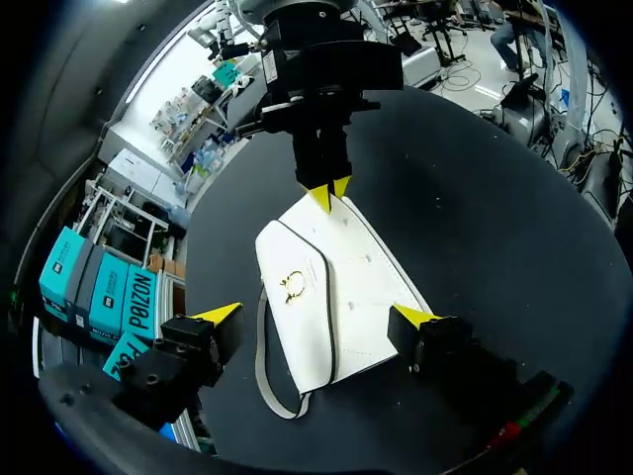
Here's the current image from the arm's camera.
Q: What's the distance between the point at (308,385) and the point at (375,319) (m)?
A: Roughly 0.084 m.
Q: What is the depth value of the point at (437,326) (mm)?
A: It's 70 mm away.
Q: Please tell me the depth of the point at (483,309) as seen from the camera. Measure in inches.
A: I'd estimate 5.2 in.
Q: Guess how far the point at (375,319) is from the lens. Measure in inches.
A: I'd say 5.5 in.
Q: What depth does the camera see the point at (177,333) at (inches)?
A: The depth is 2.4 in.
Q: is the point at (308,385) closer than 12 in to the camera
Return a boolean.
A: True
